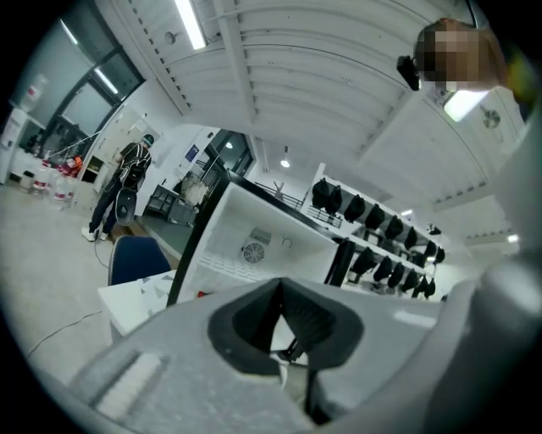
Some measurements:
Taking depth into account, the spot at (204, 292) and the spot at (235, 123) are 303cm apart.
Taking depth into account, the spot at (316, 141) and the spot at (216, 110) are 226cm apart.
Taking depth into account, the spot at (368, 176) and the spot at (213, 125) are 365cm apart.
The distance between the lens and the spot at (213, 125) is 258cm.
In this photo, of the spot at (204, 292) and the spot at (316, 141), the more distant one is the spot at (316, 141).
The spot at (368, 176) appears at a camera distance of 207cm.
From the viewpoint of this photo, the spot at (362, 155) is 178cm away.
